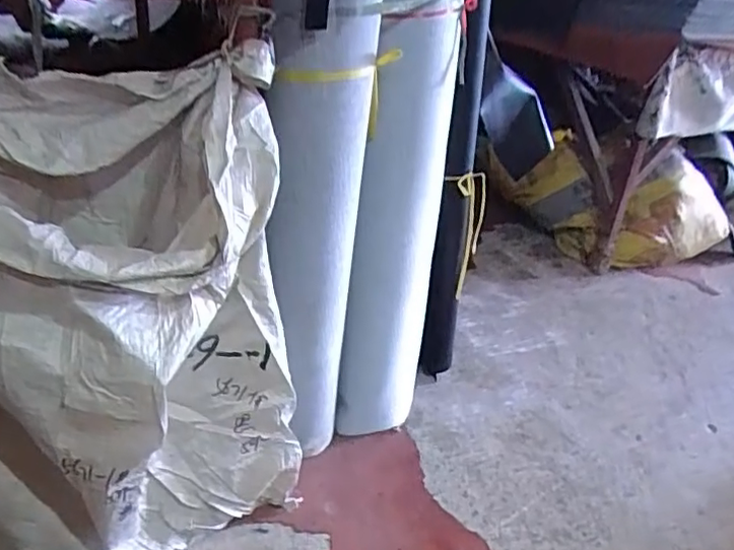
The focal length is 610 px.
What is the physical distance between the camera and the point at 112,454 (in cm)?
88.1

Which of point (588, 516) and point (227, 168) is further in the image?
point (588, 516)

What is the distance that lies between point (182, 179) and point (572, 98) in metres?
2.177

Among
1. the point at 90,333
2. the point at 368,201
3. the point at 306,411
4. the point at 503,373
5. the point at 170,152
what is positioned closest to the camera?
the point at 90,333

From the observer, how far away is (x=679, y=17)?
7.649 feet

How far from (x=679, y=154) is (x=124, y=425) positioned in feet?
7.895

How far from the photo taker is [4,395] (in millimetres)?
857

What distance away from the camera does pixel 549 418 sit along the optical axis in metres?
1.675

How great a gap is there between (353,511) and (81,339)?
70.3 centimetres

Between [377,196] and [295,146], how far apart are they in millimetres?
216

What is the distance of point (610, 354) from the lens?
204.9cm

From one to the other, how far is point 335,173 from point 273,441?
1.718 ft

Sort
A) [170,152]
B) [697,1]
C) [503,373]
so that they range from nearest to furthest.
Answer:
[170,152] → [503,373] → [697,1]

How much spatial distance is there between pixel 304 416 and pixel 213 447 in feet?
0.892

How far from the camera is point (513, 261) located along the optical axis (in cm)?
259.2

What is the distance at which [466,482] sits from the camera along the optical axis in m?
1.427

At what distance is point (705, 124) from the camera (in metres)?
2.537

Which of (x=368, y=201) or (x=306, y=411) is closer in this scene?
(x=368, y=201)

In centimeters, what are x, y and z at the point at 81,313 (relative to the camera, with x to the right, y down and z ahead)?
(-39.9, 5.4, 83.3)

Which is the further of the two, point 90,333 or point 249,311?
point 249,311

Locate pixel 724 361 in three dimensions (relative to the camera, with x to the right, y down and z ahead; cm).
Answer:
(116.2, 28.9, 206.5)

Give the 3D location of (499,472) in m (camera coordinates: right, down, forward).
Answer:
(0.316, 0.474, 1.458)

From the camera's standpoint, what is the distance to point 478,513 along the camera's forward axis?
1348 mm
